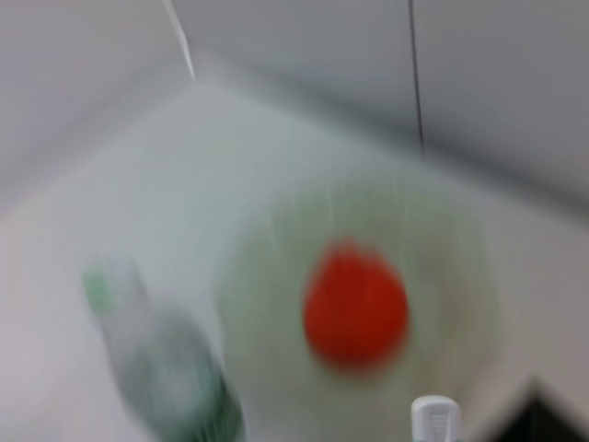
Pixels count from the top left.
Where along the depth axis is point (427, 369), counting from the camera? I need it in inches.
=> 16.2 in.
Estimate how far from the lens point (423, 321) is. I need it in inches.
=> I'd estimate 17.3 in.
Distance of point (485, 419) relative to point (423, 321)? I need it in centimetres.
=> Around 8.6 cm.
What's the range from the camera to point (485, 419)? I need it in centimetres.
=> Maybe 37.9 cm.
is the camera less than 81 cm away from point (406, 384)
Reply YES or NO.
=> YES.
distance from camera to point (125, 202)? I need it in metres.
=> I'd estimate 0.631 m.
